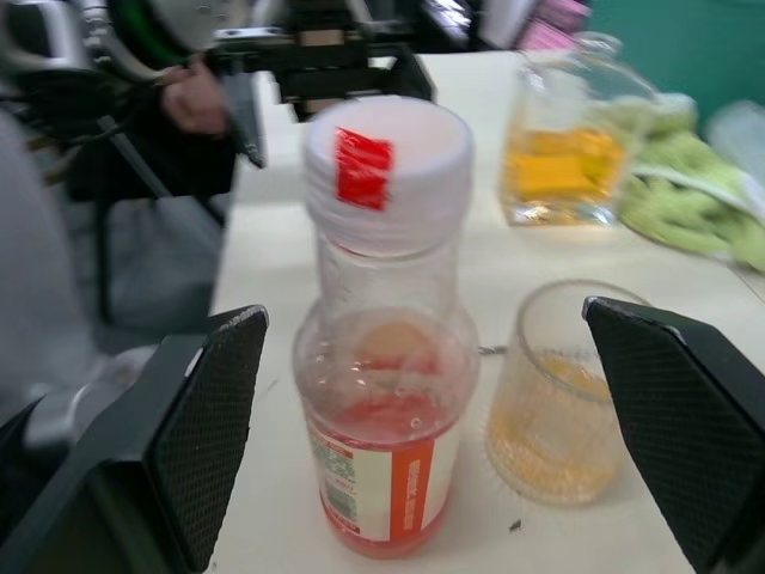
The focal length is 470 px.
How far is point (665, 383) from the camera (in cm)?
7.5
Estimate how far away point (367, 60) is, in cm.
26.0
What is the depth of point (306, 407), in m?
0.154
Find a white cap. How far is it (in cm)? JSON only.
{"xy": [428, 190], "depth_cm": 9.2}
